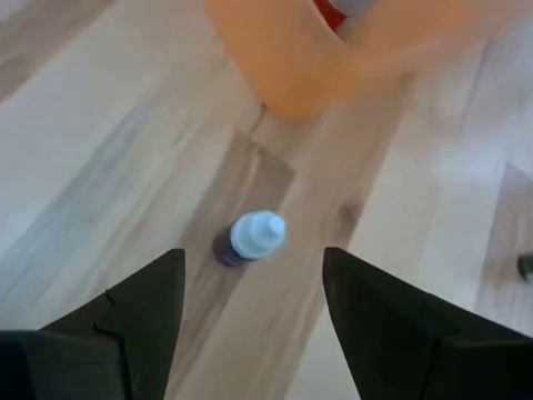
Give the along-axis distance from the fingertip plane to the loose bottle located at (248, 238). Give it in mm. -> Something like 28 mm.
